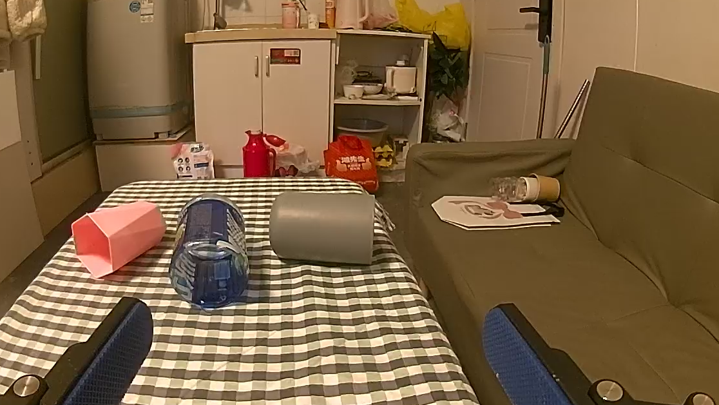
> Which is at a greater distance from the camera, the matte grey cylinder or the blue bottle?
Of the matte grey cylinder and the blue bottle, the more distant from the viewpoint is the matte grey cylinder.
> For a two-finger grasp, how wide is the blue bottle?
Edge to edge, the blue bottle spans 63 millimetres.
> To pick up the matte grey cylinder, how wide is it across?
For the matte grey cylinder, the width is 68 millimetres.
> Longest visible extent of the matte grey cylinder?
The object referred to as the matte grey cylinder is roughly 100 millimetres long.
